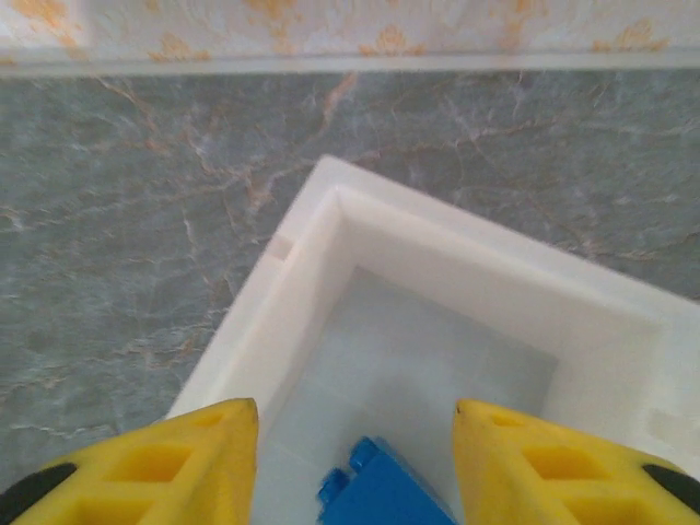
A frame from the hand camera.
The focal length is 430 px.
Q1. I'd like the distance from the camera to the blue lego @ (387, 491). Give it in cm. No need to be exact.
A1. 14 centimeters

Q2. I'd like the distance from the camera to the spot at (62, 423). Give it in cm. No need to be exact.
A2. 20 centimeters

Q3. I'd like the distance from the camera to the spot at (214, 455). Give it in cm. No need to be exact.
A3. 7 centimeters

Q4. I'd like the distance from the camera to the spot at (201, 161). Give it in cm. No need to be exact.
A4. 24 centimeters

Q5. I'd like the distance from the camera to the spot at (427, 421). Give it in cm. No need to be exact.
A5. 18 centimeters

Q6. I'd like the distance from the camera to the spot at (498, 396). Give it in cm. No need to be exact.
A6. 18 centimeters

Q7. Please identify which of the spot at (242, 462) and the spot at (518, 298) is nearest the camera.
A7. the spot at (242, 462)

